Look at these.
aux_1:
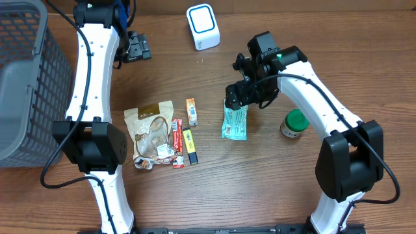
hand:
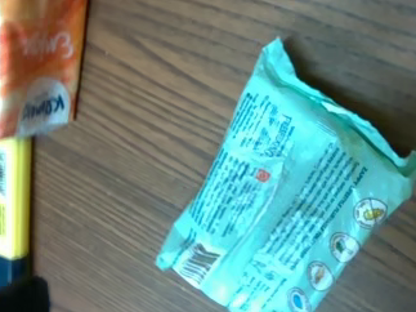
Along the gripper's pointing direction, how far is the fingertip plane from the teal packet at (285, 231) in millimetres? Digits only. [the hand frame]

72

